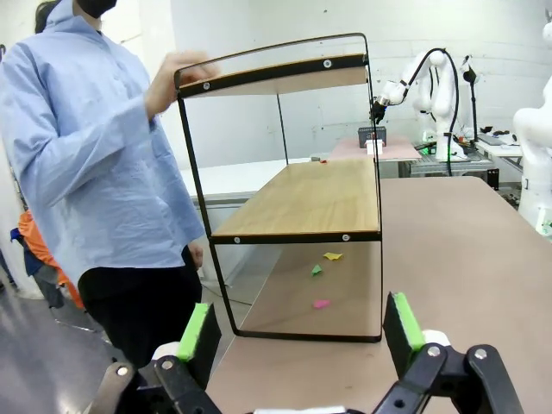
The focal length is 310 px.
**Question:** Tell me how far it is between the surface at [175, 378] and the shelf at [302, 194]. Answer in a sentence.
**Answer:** Measured point to point, the surface at [175, 378] and the shelf at [302, 194] are 40.6cm apart.

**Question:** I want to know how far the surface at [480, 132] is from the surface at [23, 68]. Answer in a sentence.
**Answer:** Measured in 3D, the distance from the surface at [480, 132] to the surface at [23, 68] is 305.6cm.

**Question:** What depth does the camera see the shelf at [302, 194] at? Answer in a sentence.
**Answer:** The distance from the camera to the shelf at [302, 194] is 48.0cm.

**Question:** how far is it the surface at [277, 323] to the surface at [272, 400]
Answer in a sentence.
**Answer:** The real-world distance between the surface at [277, 323] and the surface at [272, 400] is approximately 14.4cm.

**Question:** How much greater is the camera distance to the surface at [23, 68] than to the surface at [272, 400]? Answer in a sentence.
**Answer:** How much farther the surface at [23, 68] is than the surface at [272, 400] from the camera: 6.8cm.

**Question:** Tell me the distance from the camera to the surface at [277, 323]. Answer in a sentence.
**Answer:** In camera coordinates, the surface at [277, 323] has a depth of 44.5cm.

